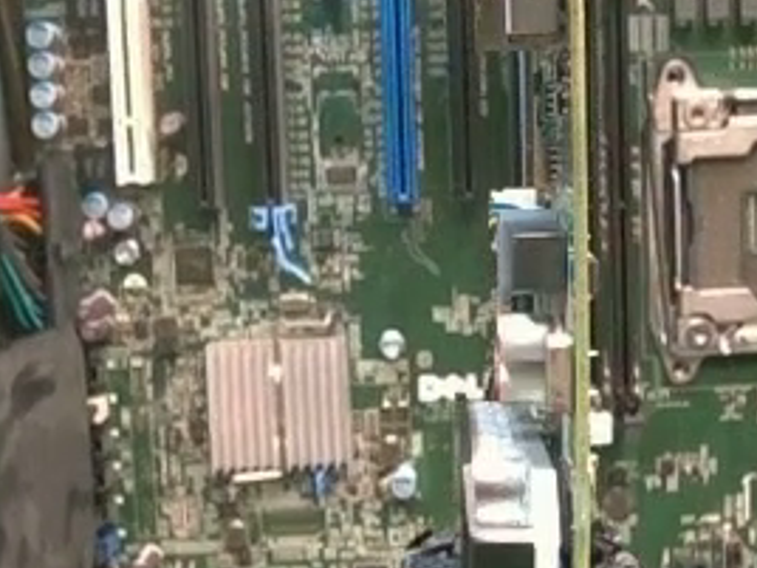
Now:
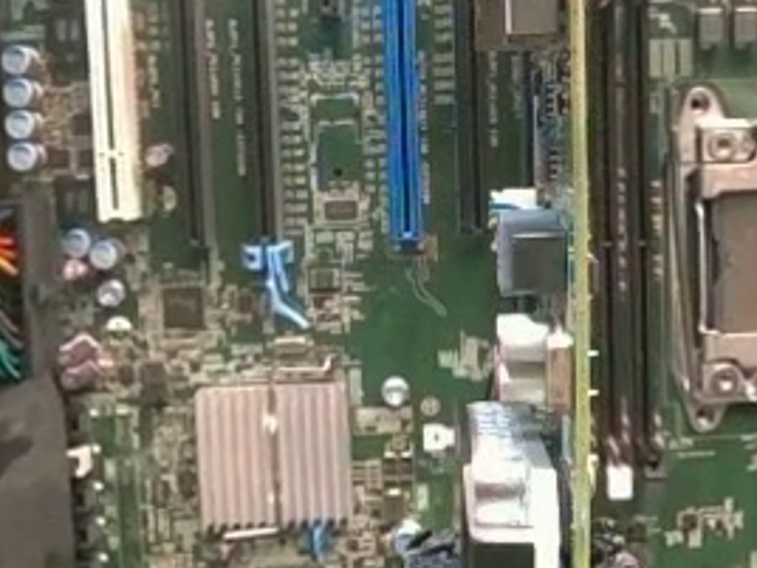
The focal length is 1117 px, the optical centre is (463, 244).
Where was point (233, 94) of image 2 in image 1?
[240, 67]
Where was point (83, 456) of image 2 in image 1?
[101, 404]
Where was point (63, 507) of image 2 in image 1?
[83, 449]
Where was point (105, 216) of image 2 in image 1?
[123, 180]
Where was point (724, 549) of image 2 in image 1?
[700, 493]
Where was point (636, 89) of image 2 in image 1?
[617, 62]
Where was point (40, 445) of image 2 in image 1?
[63, 389]
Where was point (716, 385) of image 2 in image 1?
[690, 339]
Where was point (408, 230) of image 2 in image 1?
[403, 192]
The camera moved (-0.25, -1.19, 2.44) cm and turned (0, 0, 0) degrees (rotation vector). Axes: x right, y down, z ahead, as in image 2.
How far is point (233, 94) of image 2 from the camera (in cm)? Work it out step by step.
In image 1: (240, 67)
Lens distortion: small
Without the rotation = (240, 67) rotated by (0, 0, 0) degrees = (240, 67)
Parallax in y = 67 - 94 = -27 px
Pixels from centre = 67 - 244 = -177 px
Depth = (focal length · move down - pixels from centre · move ahead) / parallax = (1117 · (-1.19) - (-177) · 2.44) / (-27) = (-1329.23 - (-431.88)) / (-27) = -897.35 / (-27) = 33.2 cm
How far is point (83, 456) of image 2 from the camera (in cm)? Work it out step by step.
In image 1: (101, 404)
Lens distortion: small
Without the rotation = (101, 404) rotated by (0, 0, 0) degrees = (101, 404)
Parallax in y = 404 - 456 = -52 px
Pixels from centre = 404 - 244 = 160 px
Depth = (focal length · move down - pixels from centre · move ahead) / parallax = (1117 · (-1.19) - 160 · 2.44) / (-52) = (-1329.23 - 390.4) / (-52) = -1719.63 / (-52) = 33.1 cm
